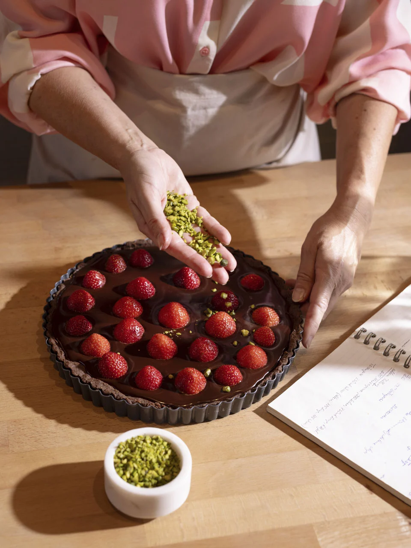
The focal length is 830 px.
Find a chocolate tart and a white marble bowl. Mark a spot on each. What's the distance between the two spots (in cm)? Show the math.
Chocolate tart: at (137, 352), depth: about 85.2 cm
White marble bowl: at (148, 495), depth: about 71.0 cm
Offset in the image plane: about 11.1 cm
Depth offset = 85.2 - 71.0 = 14.2 cm
Total distance = sqrt(offset in the image plane^2 + depth offset^2) = sqrt(11.1^2 + 14.2^2) = 18.0 cm
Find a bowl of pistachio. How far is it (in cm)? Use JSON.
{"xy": [147, 472], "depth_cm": 72.4}
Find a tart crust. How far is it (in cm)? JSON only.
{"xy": [143, 401], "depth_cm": 80.0}
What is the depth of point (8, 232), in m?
1.037
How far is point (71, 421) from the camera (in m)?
0.808
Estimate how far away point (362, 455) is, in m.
0.784
